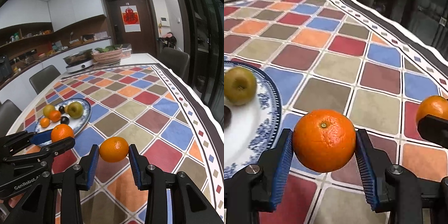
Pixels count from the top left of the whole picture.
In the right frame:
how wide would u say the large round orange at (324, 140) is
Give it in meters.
0.038 meters, roughly.
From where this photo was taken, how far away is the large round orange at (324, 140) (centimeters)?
I'd estimate 10.2 centimeters.
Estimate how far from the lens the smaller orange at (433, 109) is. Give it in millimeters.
Maybe 128 millimeters.
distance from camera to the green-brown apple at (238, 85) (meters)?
Somewhere near 0.211 meters.
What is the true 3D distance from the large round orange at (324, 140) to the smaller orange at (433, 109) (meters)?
They're about 0.089 meters apart.
